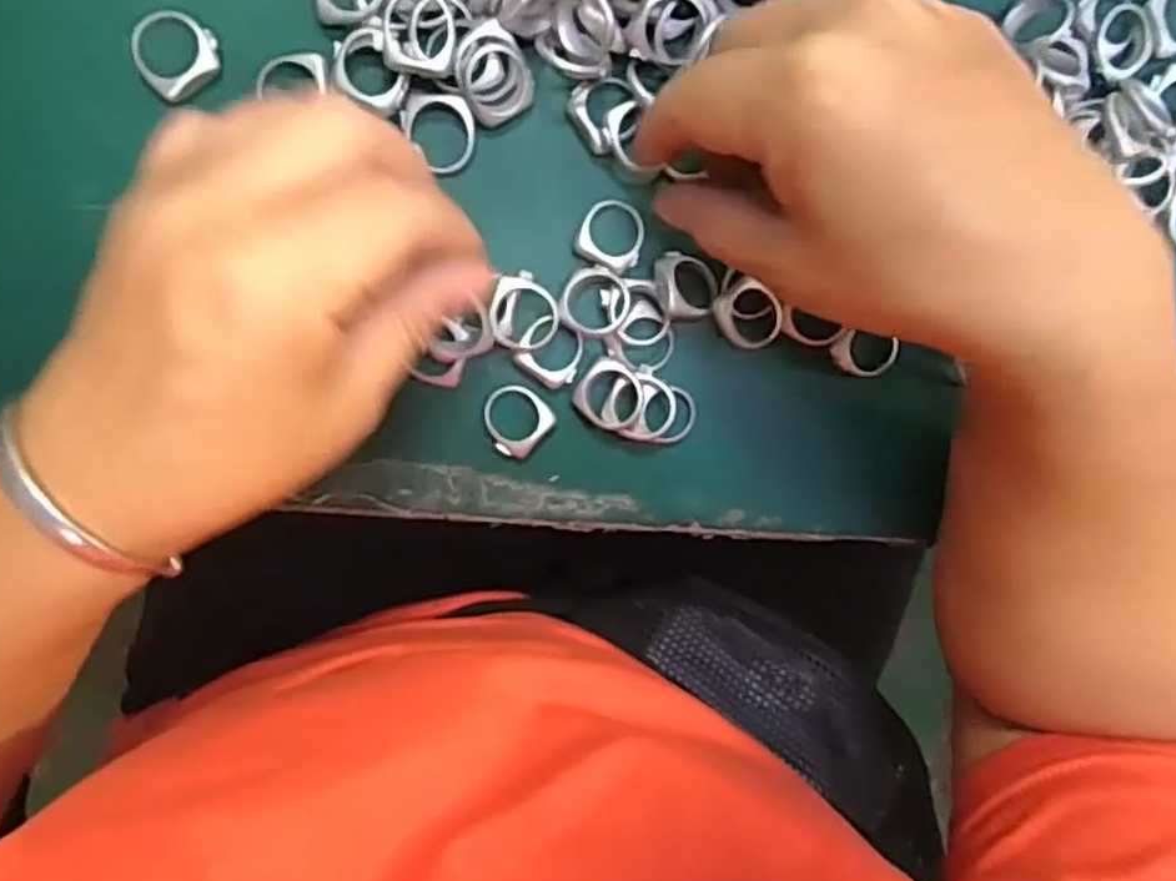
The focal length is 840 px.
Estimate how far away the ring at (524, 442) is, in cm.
27.5
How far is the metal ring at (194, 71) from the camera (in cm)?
24.3
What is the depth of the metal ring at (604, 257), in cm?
26.8
